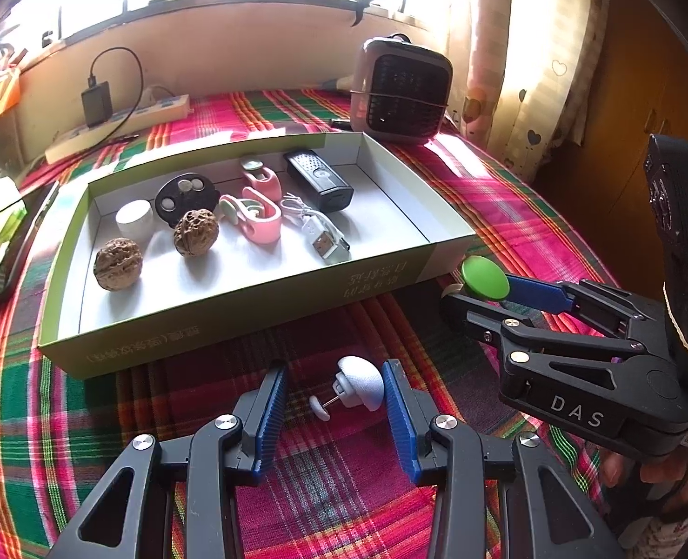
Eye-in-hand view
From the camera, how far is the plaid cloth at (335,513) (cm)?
8.7 centimeters.
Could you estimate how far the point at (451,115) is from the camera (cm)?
47.7 centimeters.
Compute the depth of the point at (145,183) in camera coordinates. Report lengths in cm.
17.3 centimeters.
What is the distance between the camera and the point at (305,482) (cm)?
9.4 centimeters.
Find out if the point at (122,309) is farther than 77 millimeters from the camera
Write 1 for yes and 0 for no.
1
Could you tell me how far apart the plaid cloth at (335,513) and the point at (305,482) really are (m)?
0.018 meters.
